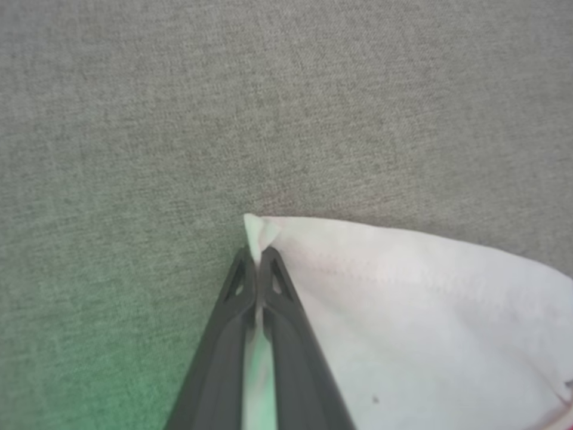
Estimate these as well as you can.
The actual distance between the surface at (238, 195) and the surface at (163, 147) is close to 27 millimetres.
The real-world distance between the surface at (373, 73) and the surface at (379, 163) is approximately 31 millimetres.
The surface at (238, 195) lies at roughly 92 millimetres from the camera.
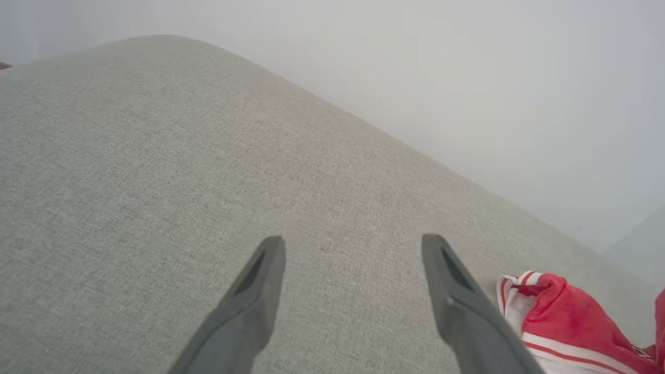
The actual distance between the surface at (537, 92) and the surface at (235, 69) is close to 542 millimetres.
The real-world distance between the surface at (57, 185) and the surface at (133, 88) is approximately 149 millimetres.
The surface at (57, 185) lies at roughly 229 millimetres from the camera.
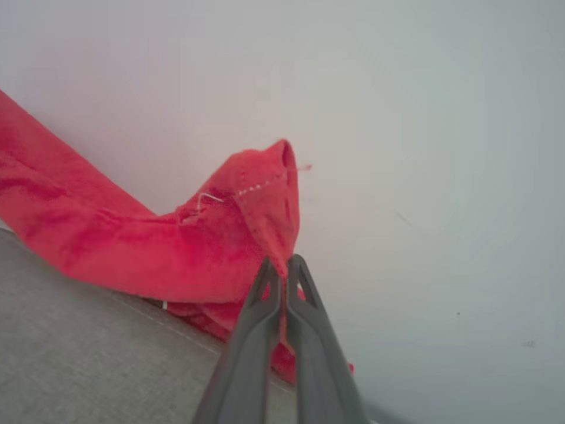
The actual distance between the surface at (532, 246) and the surface at (398, 97) is close to 156 millimetres.
The real-world distance between the surface at (405, 186) and the surface at (415, 191) is approximately 8 millimetres.
The surface at (405, 186) lies at roughly 232 millimetres from the camera.
